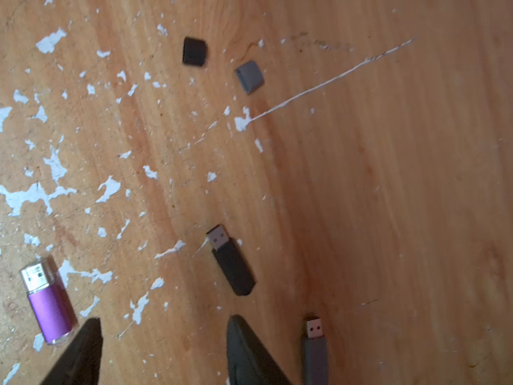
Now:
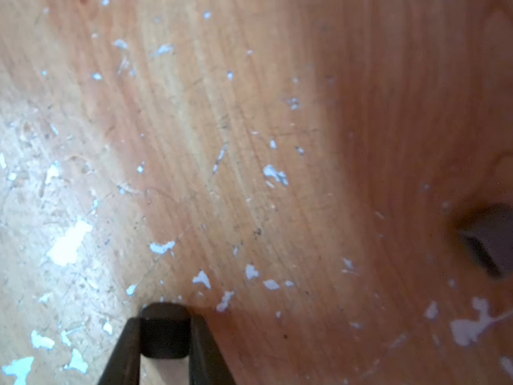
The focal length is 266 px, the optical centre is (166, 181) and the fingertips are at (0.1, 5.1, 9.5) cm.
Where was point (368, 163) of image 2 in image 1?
[201, 35]
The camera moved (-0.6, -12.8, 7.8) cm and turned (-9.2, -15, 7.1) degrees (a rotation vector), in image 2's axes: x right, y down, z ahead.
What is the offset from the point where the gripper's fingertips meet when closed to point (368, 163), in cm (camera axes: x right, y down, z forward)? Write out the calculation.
Same point in image 1: (201, 35)
Lens distortion: small, but non-square pixels can throw off triangulation
Estimated depth ≈ 8.6 cm
Right of the camera = (x − centre x) × depth / focal length = (368 − 166) × 8.6 / 266 = 6.5 cm
Down from the camera = (y − centre y) × depth / focal length = (163 − 181) × 8.6 / 266 = -0.6 cm
From the fingertips = (right, down, depth) − fingertips = (6.5, -0.6, 8.6) − (0.1, 5.1, 9.5) = (6.4, -5.7, -0.9) cm
Would closing now pinch that exact spot? no
